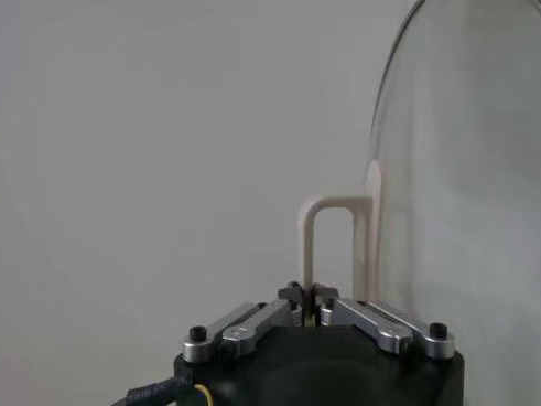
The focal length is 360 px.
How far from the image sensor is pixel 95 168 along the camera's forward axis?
0.610 metres

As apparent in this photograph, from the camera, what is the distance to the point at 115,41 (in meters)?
0.573

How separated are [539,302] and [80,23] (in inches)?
26.67

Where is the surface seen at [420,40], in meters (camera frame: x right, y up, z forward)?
(0.189, 0.205, 0.448)

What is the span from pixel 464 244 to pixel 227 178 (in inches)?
14.67

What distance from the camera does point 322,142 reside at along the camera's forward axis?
0.575 m

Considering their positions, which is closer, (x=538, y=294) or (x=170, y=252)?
(x=538, y=294)

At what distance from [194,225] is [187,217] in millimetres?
17

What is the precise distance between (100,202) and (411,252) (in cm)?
51.2

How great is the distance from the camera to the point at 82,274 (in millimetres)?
641

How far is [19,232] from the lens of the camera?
630mm

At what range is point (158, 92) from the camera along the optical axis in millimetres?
582

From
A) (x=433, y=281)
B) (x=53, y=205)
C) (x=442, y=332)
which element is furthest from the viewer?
(x=53, y=205)

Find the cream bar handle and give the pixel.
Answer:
(306,243)

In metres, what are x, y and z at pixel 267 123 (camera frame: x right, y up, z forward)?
(-0.005, 0.127, 0.580)

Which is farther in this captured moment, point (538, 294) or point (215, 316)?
point (215, 316)

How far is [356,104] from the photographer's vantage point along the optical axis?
561 mm

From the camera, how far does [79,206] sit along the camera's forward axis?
62.0cm
